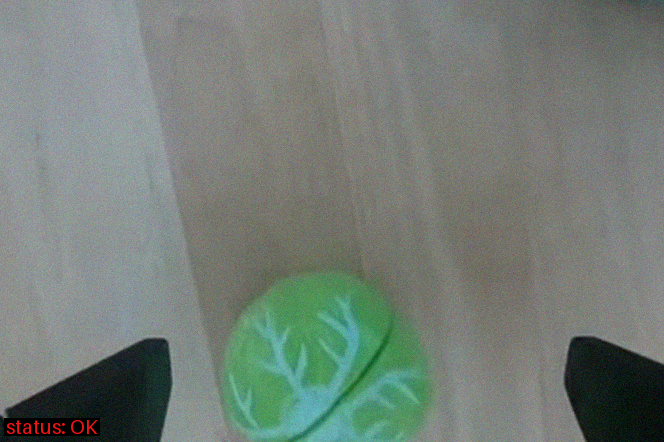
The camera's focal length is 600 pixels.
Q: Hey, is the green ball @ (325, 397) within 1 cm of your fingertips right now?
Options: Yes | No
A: No
